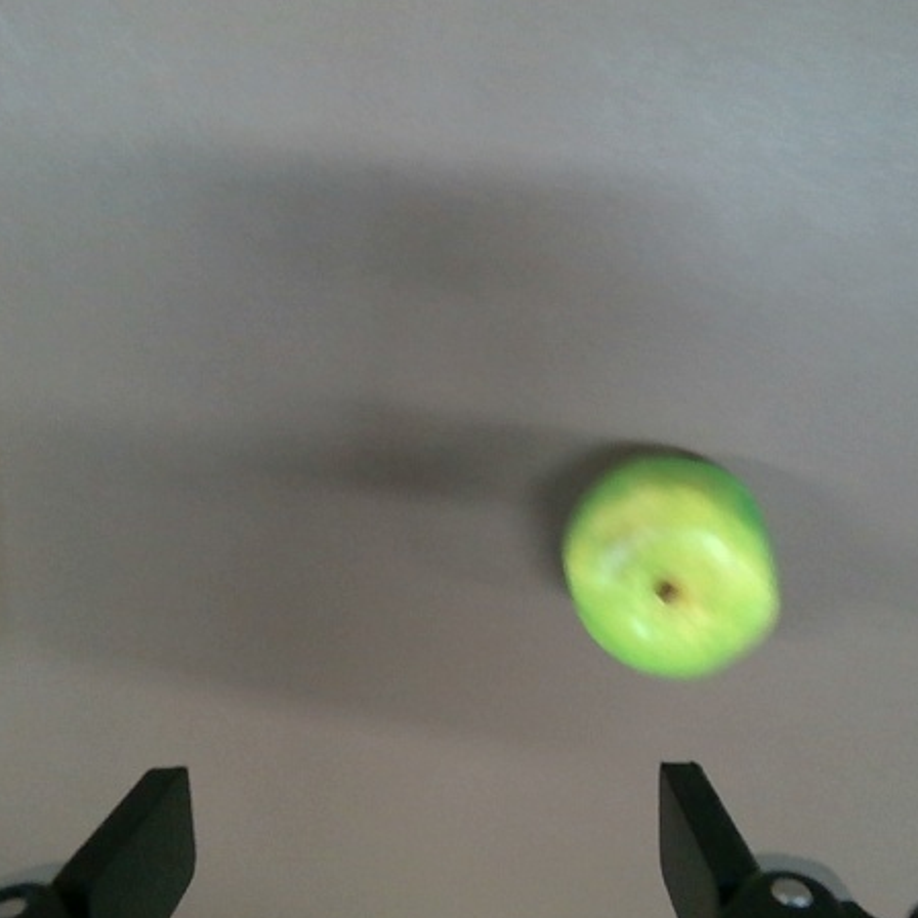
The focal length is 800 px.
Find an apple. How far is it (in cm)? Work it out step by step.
Pixel: (671, 578)
Edge pixels: (633, 458), (705, 673)
Size in the image = sqrt((705 - 633)**2 + (673 - 458)**2) = 227 px
Actual size ~ 8.7 cm
Distance from the camera = focal length * actual size / size in the image = 800 * 8.7 / 227 = 30.7 cm
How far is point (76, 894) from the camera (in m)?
0.11
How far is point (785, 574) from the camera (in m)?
0.34
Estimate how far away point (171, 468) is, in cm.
37.0
